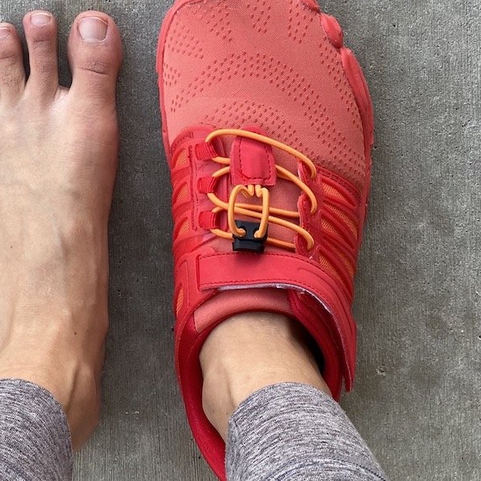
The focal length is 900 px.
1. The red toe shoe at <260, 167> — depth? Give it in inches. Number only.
17.3
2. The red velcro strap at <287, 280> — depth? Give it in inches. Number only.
16.6
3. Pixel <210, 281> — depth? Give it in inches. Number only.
16.9
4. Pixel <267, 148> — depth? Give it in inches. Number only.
17.5
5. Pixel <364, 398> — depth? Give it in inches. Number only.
19.2
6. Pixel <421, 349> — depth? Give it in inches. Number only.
19.0
